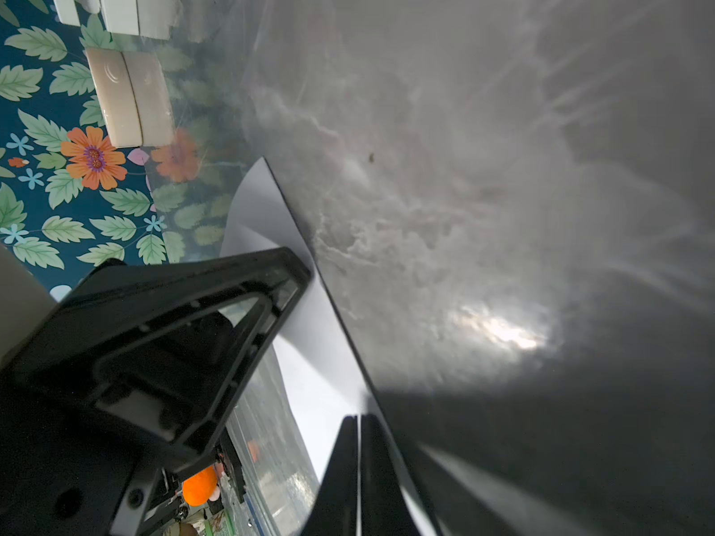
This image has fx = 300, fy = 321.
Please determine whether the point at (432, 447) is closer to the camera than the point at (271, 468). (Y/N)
Y
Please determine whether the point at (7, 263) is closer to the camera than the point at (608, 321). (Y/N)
N
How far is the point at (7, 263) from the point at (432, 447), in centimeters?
14.7
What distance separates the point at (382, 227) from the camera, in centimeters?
7.6
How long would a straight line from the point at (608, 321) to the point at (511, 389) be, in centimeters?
2.1
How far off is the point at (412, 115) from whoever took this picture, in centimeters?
6.2
